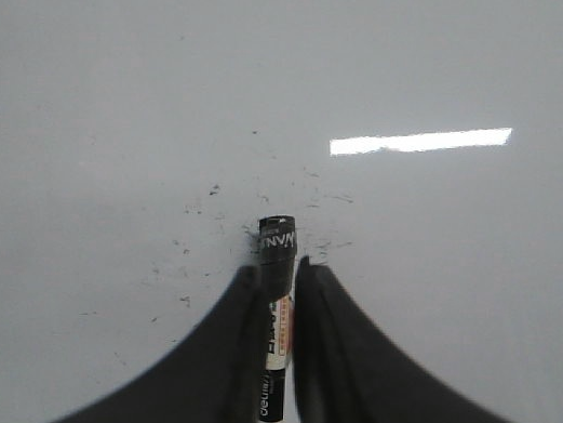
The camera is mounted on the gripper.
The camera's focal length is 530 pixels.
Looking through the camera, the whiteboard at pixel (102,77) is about 0.315 m away.
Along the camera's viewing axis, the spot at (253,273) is 0.117 m out.
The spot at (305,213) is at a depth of 0.314 m.
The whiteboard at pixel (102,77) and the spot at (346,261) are 0.182 m apart.
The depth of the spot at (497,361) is 0.318 m.
